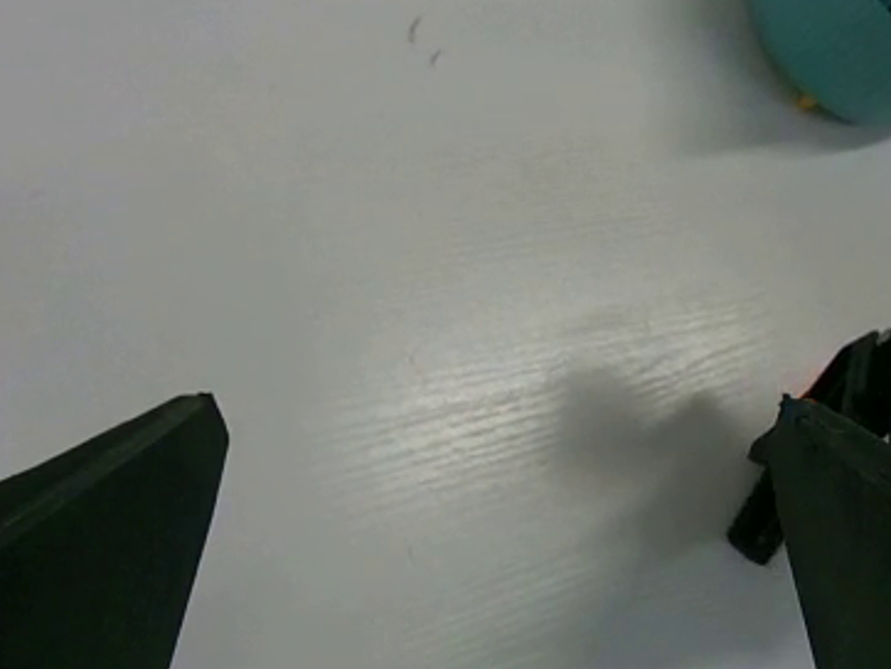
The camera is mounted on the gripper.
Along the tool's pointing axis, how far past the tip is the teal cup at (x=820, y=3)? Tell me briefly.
Roughly 31.6 centimetres ahead of the tips.
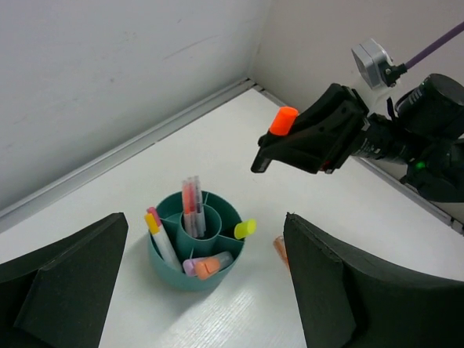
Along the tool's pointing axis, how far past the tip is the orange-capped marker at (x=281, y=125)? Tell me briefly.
Roughly 21.6 centimetres ahead of the tips.
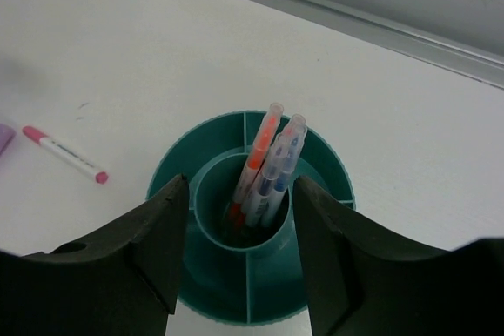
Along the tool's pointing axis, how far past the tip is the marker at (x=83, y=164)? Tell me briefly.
Roughly 13.5 centimetres ahead of the tips.
